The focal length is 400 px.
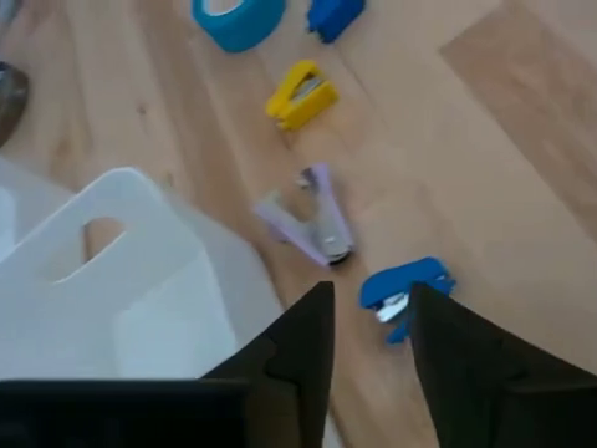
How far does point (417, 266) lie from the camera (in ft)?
0.540

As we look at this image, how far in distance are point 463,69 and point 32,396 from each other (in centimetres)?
21.5

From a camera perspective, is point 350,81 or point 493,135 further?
point 350,81

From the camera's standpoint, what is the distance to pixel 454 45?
20.4cm

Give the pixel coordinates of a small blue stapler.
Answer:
(399,289)

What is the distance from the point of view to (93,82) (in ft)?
1.207

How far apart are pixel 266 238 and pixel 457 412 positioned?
16.5 centimetres

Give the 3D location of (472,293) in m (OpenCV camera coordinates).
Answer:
(0.074, 0.030, 0.166)

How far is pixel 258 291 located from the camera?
0.644 ft

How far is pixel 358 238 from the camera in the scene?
0.200 meters

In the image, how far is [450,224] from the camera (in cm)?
17.9

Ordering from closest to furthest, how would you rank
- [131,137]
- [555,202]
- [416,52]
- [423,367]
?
[423,367]
[555,202]
[416,52]
[131,137]

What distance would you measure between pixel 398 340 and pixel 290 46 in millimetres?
196

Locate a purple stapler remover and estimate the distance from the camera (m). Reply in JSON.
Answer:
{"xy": [309, 224], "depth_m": 0.203}

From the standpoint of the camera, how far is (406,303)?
163 mm

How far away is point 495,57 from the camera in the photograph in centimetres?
19.1

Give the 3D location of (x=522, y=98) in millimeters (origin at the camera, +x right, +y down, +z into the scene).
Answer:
(104, -58, 178)

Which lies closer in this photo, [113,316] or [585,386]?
[585,386]

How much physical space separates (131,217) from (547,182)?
7.45 inches
